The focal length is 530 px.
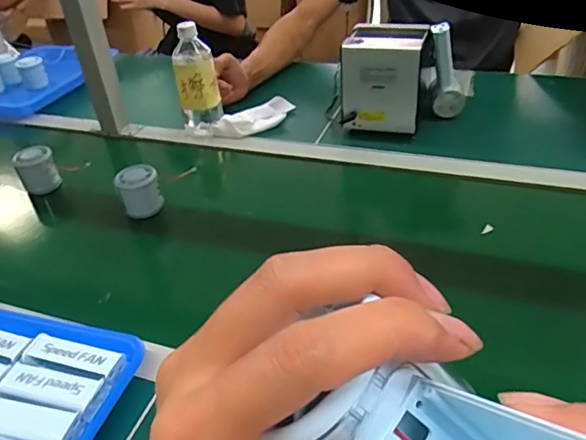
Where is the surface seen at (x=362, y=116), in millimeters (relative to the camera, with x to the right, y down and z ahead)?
(115, -171, 884)

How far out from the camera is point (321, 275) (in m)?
0.149

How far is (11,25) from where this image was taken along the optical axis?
192.3 centimetres

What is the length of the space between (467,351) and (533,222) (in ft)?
4.069

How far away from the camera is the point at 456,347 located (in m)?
0.133

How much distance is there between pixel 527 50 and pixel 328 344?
1245 mm

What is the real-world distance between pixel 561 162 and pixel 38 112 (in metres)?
0.992

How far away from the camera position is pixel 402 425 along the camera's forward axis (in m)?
0.141

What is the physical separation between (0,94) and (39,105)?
0.182 meters

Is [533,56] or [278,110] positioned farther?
[533,56]

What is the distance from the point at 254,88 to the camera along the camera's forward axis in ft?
3.486

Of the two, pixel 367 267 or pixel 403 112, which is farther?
pixel 403 112

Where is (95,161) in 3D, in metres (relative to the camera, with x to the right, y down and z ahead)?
(-0.360, -0.106, 0.971)

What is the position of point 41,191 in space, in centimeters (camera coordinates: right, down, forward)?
(-39.7, -4.5, 84.3)

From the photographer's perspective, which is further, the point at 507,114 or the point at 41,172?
the point at 507,114

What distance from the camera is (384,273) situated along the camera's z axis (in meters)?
0.151

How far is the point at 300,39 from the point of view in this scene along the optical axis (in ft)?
3.850

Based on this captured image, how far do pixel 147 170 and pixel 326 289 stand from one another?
2.139ft

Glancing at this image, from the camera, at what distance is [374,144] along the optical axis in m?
0.915

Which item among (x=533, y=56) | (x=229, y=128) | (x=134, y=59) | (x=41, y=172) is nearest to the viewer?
(x=41, y=172)

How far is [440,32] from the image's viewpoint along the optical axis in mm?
844

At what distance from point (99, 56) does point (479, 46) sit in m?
0.842

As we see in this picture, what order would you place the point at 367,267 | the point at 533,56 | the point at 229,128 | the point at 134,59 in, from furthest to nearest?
the point at 134,59 > the point at 533,56 > the point at 229,128 > the point at 367,267
